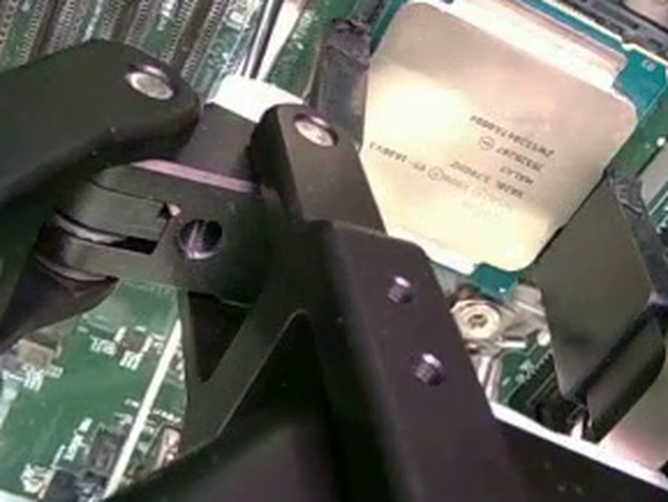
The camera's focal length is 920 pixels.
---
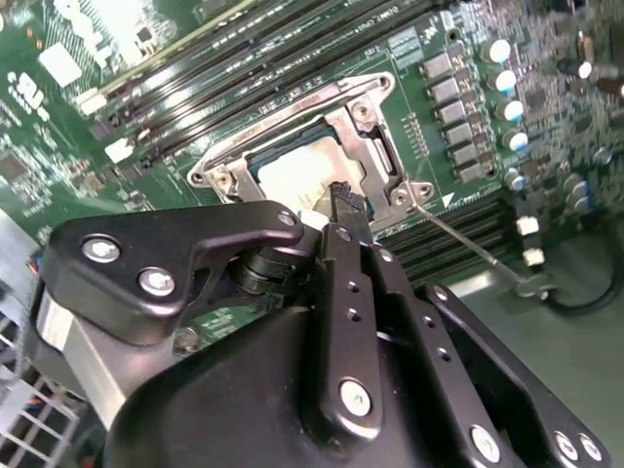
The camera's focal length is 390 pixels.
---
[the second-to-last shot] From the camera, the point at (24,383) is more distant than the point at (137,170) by 10.0 cm.
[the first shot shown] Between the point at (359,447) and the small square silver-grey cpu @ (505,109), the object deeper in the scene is the small square silver-grey cpu @ (505,109).
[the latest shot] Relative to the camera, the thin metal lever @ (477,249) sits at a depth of 20.4 cm.
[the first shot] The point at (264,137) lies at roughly 11.3 cm from the camera.
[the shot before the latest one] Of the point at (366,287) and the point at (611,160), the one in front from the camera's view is the point at (366,287).
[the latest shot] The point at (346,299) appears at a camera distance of 9.0 cm.
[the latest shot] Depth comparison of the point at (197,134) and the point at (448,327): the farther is the point at (197,134).
